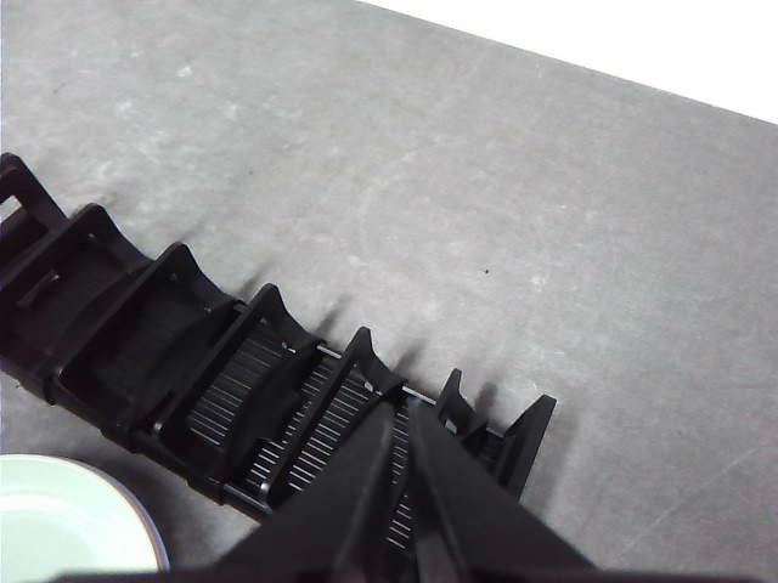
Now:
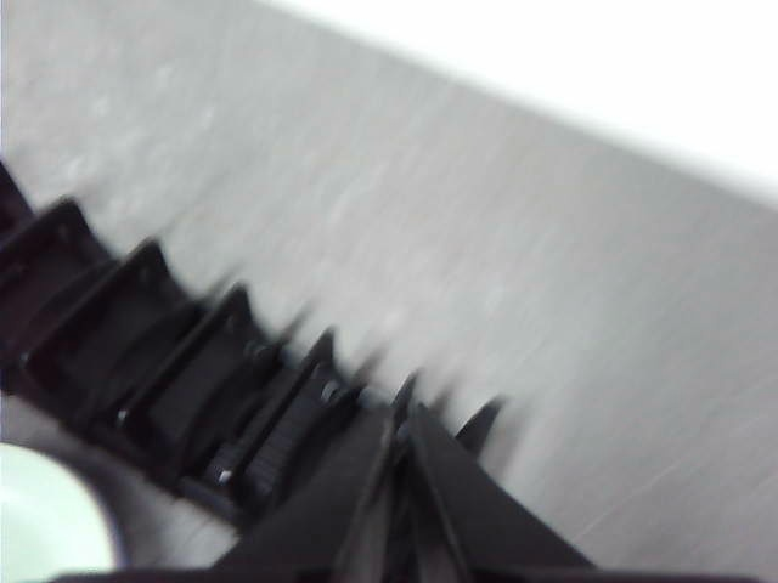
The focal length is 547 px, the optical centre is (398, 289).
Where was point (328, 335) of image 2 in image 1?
[364, 333]
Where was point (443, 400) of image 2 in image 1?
[488, 396]
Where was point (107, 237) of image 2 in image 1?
[137, 241]
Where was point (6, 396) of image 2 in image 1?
[48, 406]
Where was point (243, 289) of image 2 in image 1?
[274, 288]
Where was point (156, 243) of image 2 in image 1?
[185, 245]
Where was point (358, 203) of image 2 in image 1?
[388, 192]
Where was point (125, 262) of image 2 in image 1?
[156, 265]
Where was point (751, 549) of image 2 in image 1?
out of view
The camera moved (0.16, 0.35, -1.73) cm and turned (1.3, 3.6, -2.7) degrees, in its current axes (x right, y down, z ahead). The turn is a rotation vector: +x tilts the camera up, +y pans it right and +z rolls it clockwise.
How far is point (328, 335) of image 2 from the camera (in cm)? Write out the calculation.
Match in image 1: (364, 333)
Lens distortion: small
Corrected for the turn = (364, 333) rotated by (-1.3, -3.6, 2.7) degrees = (327, 343)
Disparity in y = 343 - 335 = 8 px, too small to triangulate
Estimated depth ≈ 33.0 cm
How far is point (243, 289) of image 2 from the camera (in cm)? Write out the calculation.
Match in image 1: (274, 288)
Lens distortion: small
Corrected for the turn = (274, 288) rotated by (-1.3, -3.6, 2.7) degrees = (237, 294)
Disparity in x = 237 - 243 = -6 px, too small to triangulate
Estimated depth ≈ 34.5 cm
